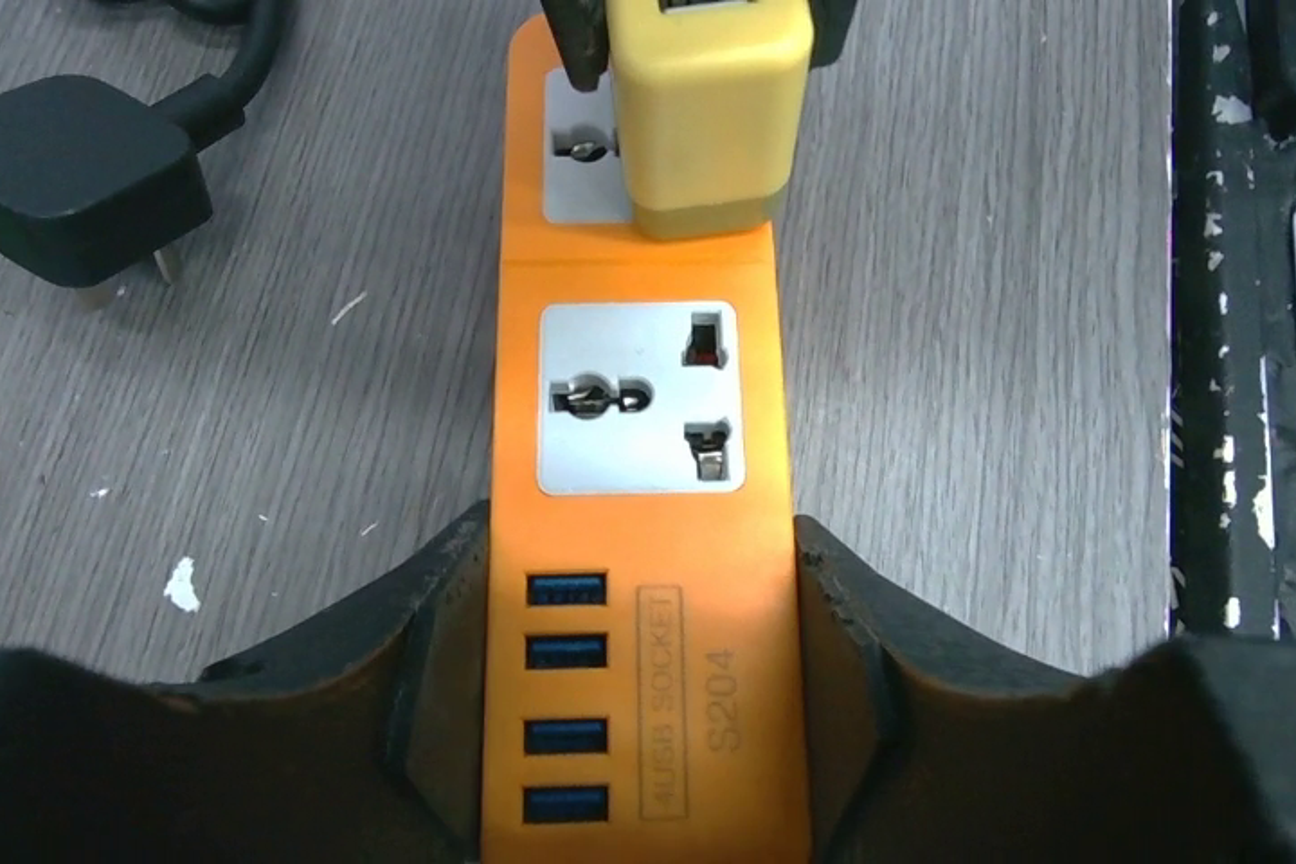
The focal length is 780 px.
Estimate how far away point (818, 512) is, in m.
0.15
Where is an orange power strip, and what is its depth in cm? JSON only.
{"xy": [647, 769], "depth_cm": 11.1}
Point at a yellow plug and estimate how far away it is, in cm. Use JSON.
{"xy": [710, 54], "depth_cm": 9.5}
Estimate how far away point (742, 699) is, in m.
0.11
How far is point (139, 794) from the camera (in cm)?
4.6
